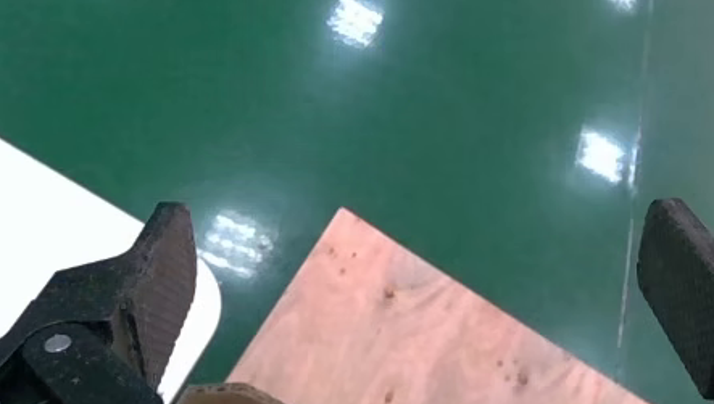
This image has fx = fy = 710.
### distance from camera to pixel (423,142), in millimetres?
Pixel (423,142) is at a depth of 1519mm.

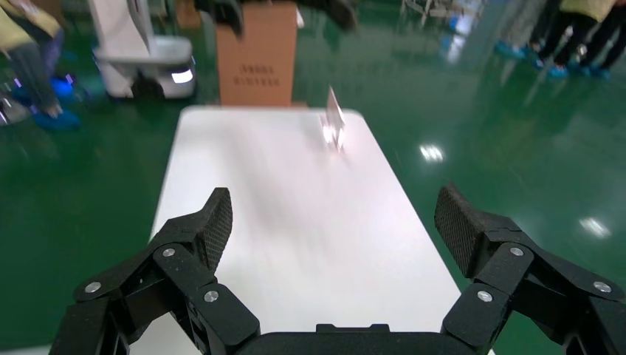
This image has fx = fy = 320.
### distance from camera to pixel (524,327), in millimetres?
Pixel (524,327) is at a depth of 1245mm.

